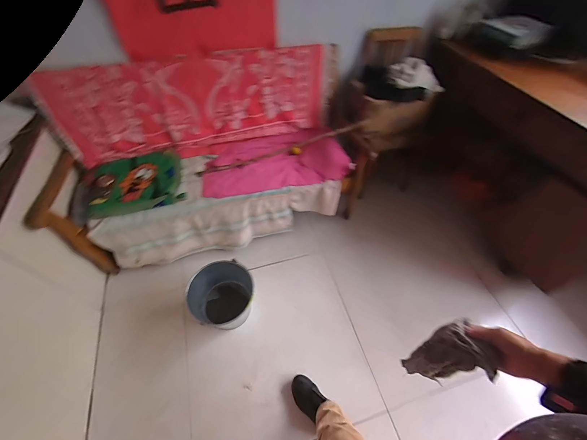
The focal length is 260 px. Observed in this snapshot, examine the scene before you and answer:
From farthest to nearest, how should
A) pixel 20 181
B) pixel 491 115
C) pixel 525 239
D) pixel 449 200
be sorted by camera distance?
pixel 449 200 > pixel 525 239 > pixel 491 115 > pixel 20 181

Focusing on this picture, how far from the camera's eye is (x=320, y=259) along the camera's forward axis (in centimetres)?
155.6

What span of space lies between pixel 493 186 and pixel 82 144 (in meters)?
2.242

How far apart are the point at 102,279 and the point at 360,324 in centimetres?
136.8

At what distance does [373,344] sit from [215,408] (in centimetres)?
81.3

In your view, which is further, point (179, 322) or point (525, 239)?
point (525, 239)

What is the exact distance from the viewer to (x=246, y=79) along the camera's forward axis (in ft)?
4.447

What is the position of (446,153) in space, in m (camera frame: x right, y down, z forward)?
(0.875, -0.382, 1.495)

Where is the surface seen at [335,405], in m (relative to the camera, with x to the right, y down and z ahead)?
(0.153, 0.678, 0.950)

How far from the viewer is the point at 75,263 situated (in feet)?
3.783

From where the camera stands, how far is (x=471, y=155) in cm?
145.7

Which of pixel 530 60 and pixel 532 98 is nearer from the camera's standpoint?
pixel 532 98

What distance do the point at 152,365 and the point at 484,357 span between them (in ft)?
4.154

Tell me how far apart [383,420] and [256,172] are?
1255mm

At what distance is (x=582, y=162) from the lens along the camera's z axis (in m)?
0.970

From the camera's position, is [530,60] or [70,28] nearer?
[70,28]

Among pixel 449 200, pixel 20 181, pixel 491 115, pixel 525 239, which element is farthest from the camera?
pixel 449 200

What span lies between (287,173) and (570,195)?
4.415 ft

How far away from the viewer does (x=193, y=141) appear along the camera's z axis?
1.412m

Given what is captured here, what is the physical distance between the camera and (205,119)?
1.374 m

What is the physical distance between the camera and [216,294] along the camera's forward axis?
1262 millimetres

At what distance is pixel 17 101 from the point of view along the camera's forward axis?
1.186 meters

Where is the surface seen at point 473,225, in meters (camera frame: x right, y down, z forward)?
(1.180, 0.037, 1.708)
